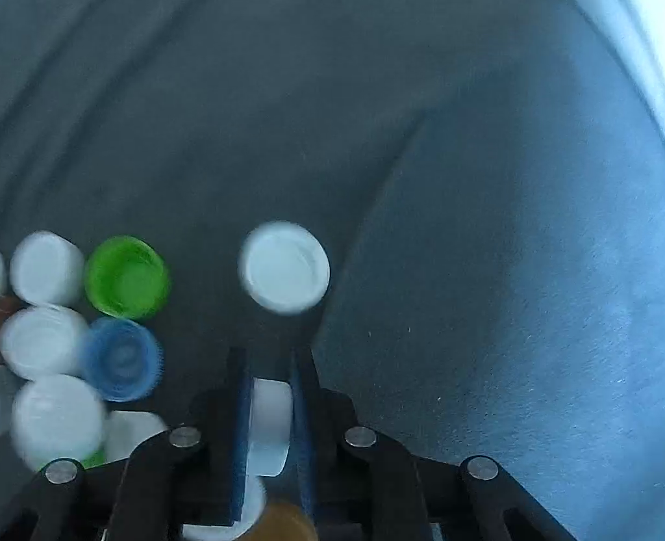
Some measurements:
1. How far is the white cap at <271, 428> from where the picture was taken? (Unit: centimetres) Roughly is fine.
I'd estimate 11 cm.
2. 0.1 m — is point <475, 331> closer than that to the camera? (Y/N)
N
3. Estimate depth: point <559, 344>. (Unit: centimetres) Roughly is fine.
About 15 cm.
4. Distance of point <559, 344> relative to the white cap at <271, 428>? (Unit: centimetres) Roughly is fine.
About 13 cm, straight-line.
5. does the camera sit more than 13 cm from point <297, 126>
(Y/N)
Y
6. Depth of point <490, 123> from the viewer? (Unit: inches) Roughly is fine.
Maybe 7 in.
